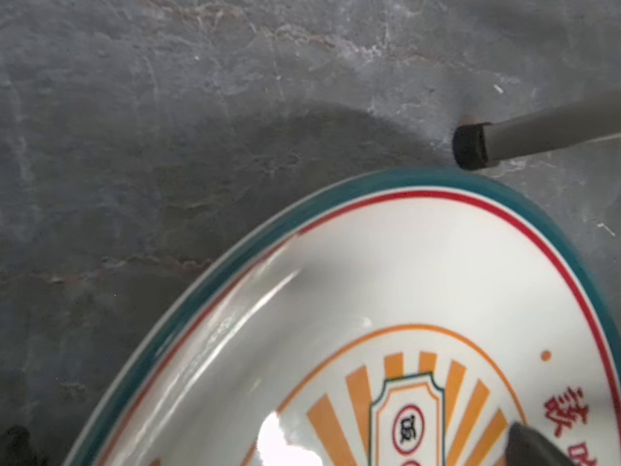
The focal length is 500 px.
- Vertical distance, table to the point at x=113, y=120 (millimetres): 0
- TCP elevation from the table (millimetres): 33
